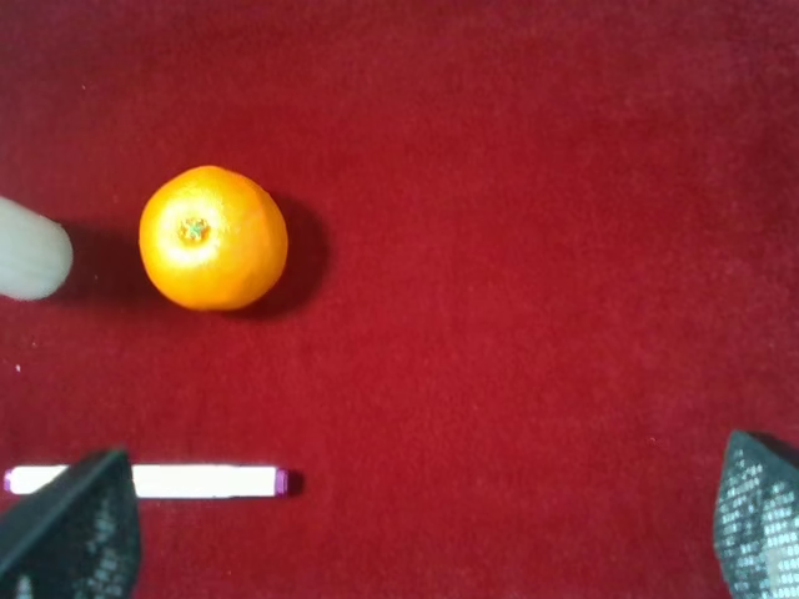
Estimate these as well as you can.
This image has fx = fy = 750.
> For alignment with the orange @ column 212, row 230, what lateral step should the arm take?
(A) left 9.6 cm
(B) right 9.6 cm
A
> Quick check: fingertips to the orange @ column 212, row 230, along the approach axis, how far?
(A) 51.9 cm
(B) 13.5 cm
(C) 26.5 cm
C
